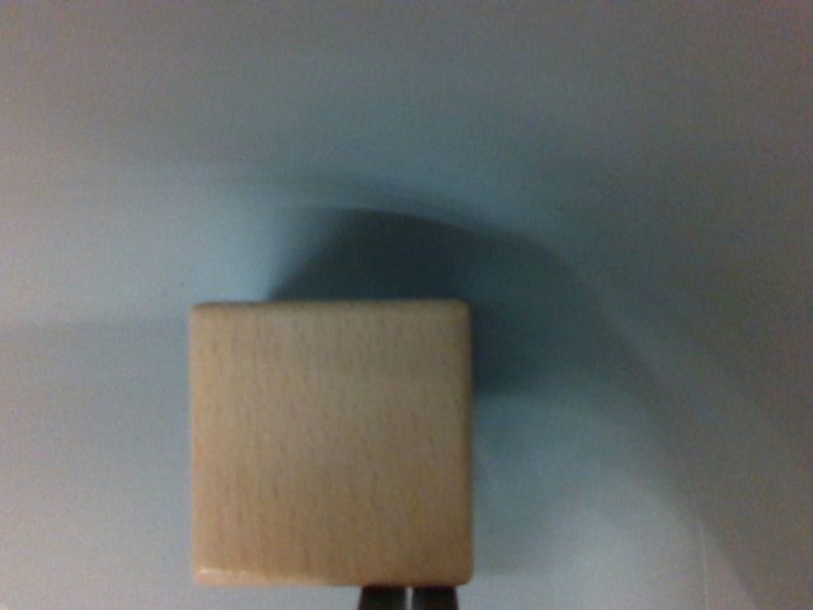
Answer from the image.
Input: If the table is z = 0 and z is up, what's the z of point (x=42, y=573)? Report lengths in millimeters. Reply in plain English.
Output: It's 0 millimeters up.
